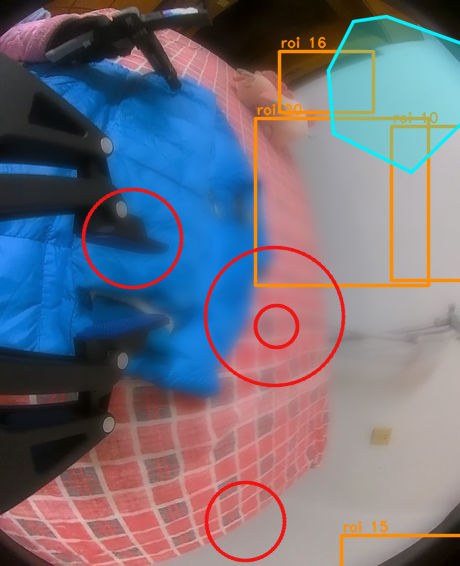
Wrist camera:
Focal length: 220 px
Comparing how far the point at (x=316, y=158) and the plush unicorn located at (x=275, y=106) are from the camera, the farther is the point at (x=316, y=158).
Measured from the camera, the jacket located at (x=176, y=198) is 22.0 cm away.
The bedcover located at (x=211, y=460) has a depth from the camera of 22.6 cm.
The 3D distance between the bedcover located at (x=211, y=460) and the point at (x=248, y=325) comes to 21.1 cm.
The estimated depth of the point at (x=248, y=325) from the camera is 32.4 cm.
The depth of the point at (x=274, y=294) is 38.6 cm.
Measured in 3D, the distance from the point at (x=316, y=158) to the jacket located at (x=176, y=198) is 119.4 cm.
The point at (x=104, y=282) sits 15.7 cm from the camera.
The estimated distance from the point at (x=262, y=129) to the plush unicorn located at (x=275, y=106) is 9.4 cm.
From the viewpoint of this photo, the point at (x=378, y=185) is 75.6 cm away.
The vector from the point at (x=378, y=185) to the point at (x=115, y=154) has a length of 109.9 cm.
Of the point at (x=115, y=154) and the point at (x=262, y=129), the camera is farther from the point at (x=262, y=129).
